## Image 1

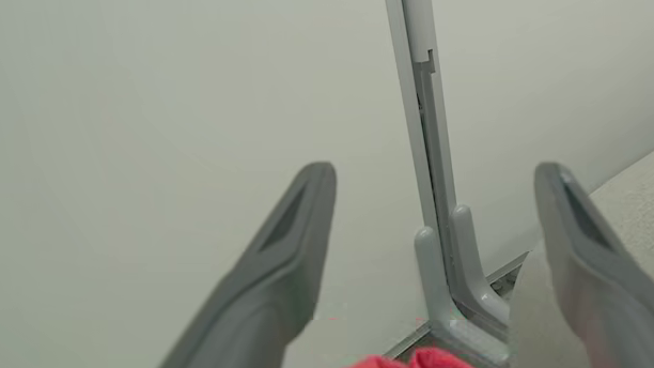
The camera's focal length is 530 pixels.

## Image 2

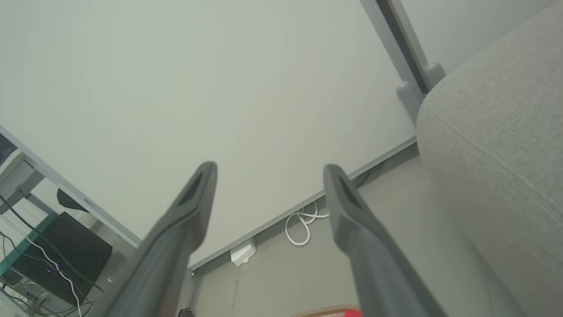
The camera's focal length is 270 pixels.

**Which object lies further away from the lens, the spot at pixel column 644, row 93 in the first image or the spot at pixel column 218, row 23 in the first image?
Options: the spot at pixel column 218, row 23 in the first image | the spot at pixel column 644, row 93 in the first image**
the spot at pixel column 644, row 93 in the first image

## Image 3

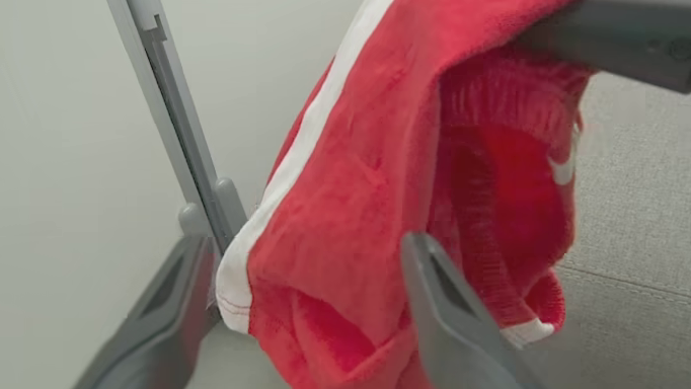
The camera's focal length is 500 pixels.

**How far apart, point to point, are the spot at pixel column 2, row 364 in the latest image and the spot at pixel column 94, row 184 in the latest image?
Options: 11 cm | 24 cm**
24 cm

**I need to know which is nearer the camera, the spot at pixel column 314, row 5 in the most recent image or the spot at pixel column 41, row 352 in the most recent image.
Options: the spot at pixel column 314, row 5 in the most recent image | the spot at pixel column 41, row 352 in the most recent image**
the spot at pixel column 41, row 352 in the most recent image

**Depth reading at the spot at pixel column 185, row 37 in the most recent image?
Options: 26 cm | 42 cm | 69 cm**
69 cm

